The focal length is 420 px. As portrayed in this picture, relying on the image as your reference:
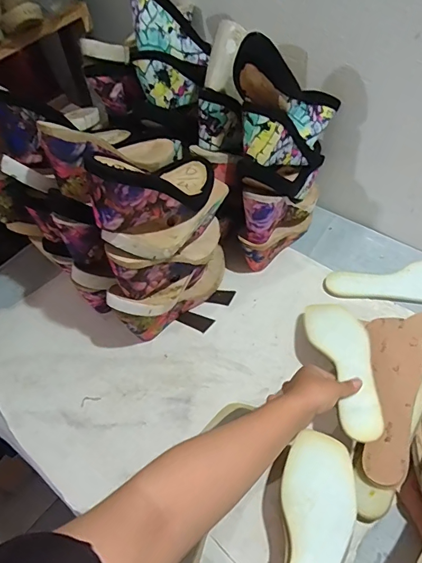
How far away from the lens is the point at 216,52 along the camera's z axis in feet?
1.954

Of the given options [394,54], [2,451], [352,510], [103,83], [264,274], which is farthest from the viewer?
[2,451]

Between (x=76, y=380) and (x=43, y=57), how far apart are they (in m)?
0.717

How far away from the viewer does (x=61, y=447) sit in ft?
1.939

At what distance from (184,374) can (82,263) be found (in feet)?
0.758

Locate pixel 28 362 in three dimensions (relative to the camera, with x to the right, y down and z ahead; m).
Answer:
(-0.298, 0.132, 0.684)

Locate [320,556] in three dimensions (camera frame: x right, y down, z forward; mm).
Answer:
(115, 291, 444)

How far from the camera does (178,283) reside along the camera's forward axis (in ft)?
2.142

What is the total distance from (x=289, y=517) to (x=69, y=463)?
0.996ft

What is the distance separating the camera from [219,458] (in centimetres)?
38.5

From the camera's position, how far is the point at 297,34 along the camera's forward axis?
0.670 meters

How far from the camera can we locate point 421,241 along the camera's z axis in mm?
771

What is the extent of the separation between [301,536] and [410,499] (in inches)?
6.47

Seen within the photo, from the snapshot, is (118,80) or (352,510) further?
(118,80)

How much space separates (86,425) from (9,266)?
39.1cm

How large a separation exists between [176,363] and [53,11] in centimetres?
65.3

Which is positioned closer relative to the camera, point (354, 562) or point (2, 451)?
point (354, 562)

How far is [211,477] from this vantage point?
370 millimetres

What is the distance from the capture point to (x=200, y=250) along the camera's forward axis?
659 millimetres

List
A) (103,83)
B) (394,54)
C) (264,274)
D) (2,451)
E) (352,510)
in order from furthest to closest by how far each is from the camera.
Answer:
(2,451) → (264,274) → (103,83) → (394,54) → (352,510)

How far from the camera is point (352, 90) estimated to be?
66.2cm

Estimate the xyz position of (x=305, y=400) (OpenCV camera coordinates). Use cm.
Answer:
(10.5, 13.1, 46.4)

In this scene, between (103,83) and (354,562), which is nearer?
(354,562)
